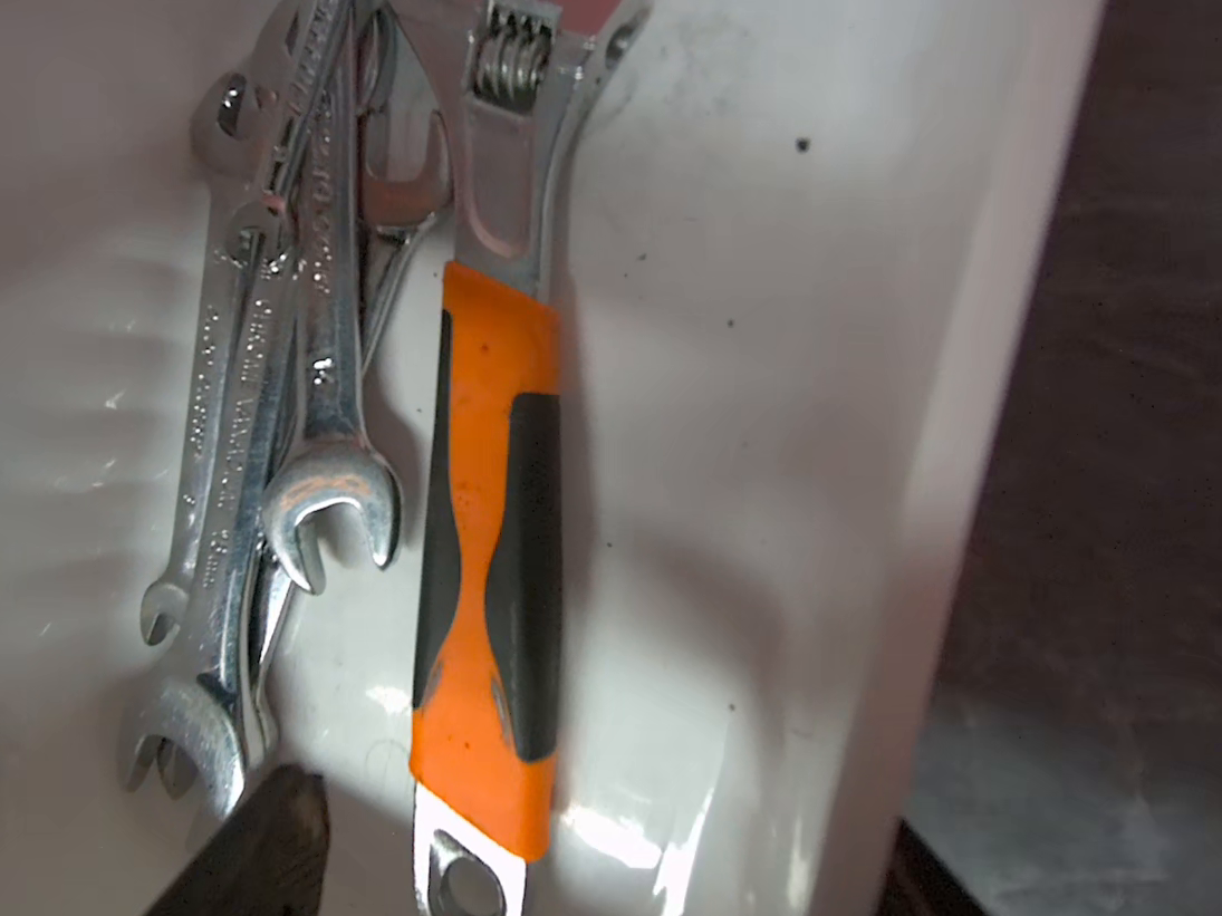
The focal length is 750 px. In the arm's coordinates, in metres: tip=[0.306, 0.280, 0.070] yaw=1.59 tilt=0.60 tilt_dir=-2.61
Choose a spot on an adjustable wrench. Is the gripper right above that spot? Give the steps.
Adjustable wrench: at (521, 25)
Going straight down, the gripper lands at: (630, 697)
Error right in the picture ≈ -0.019 m
Error up in the picture ≈ 0.114 m
Picture right, in the arm's axes = (cos(yaw), sin(yaw)) = (cos(1.59), sin(1.59)) = (-0.019, 1.000)
Picture up, in the arm's axes = (-sin(yaw), cos(yaw)) = (-1.000, -0.019)
Move = error right × picture right + error up × picture up = -0.019 × (-0.019, 1.000) + 0.114 × (-1.000, -0.019) = (-0.114, -0.021) m
Target = tip + move = (0.306, 0.280) + (-0.114, -0.021) = (0.192, 0.259) m
Distance to move = √((-0.114)² + (-0.021)²) = 0.116 m
Lined up (within 0.02 m)? 0.116 ≥ 0.02, so no
